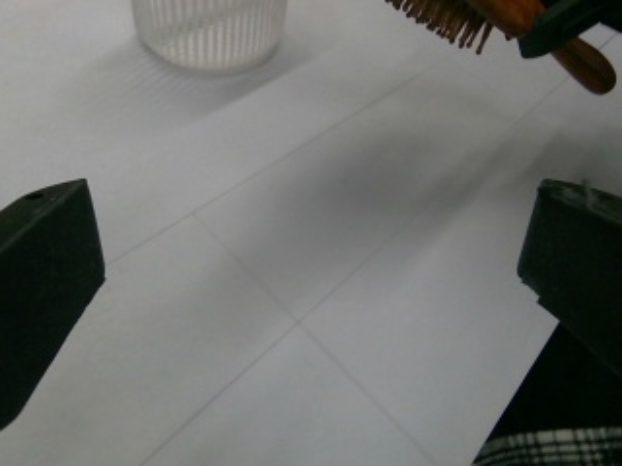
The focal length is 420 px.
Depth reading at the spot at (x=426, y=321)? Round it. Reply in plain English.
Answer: The spot at (x=426, y=321) sits 25 centimetres from the camera.
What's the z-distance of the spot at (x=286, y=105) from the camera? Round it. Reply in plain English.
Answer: Seen from the camera, the spot at (x=286, y=105) lies at a depth of 33 centimetres.
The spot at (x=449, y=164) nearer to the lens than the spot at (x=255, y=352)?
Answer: no
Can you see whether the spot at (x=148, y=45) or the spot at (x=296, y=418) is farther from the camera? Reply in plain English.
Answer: Given the spot at (x=148, y=45) and the spot at (x=296, y=418), the farther one from the lens is the spot at (x=148, y=45).
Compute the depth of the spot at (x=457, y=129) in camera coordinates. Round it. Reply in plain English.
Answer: Looking through the camera, the spot at (x=457, y=129) is about 36 centimetres away.
